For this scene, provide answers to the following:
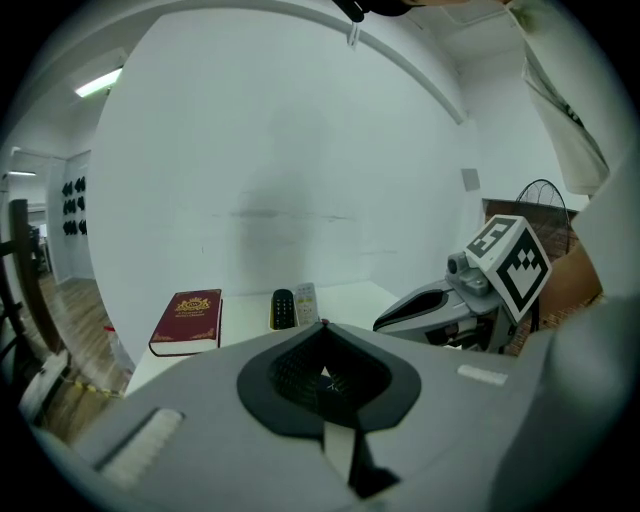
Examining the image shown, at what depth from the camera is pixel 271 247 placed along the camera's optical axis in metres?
0.48

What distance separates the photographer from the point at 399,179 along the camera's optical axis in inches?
24.75

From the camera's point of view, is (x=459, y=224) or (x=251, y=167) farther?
(x=459, y=224)

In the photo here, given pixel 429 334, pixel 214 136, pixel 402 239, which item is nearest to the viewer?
pixel 429 334

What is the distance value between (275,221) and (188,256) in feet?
0.98

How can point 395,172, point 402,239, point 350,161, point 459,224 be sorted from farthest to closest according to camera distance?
1. point 459,224
2. point 402,239
3. point 395,172
4. point 350,161

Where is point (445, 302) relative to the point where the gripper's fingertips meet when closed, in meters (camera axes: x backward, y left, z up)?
(-0.019, -0.122, 0.003)

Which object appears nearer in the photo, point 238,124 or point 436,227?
point 238,124

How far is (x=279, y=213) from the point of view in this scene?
46.7 centimetres

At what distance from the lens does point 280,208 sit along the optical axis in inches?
18.26

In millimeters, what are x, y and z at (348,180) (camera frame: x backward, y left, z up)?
(-531, -102, 279)

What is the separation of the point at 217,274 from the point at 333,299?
0.40 m

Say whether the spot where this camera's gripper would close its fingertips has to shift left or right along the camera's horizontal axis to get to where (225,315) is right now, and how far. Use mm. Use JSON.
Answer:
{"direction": "left", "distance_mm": 275}

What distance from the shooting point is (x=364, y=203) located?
58.2 cm

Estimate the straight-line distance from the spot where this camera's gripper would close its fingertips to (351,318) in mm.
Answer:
345

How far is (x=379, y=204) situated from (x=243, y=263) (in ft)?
1.91

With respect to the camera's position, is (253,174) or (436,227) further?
(436,227)

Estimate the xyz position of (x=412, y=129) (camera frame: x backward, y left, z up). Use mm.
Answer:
(-597, -487, 671)

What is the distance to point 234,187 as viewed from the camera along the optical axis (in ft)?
1.29

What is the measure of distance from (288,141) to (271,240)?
33.0 centimetres

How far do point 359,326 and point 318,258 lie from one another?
0.28 meters

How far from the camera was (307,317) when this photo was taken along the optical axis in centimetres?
30.1

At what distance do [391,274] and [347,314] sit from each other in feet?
1.41

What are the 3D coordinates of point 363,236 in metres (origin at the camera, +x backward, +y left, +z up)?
(-0.617, -0.176, 0.075)

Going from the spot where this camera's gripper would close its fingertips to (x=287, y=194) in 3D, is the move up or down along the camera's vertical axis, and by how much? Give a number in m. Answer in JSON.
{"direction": "up", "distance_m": 0.247}

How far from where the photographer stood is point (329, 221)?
0.54 metres

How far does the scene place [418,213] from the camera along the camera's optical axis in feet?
2.42
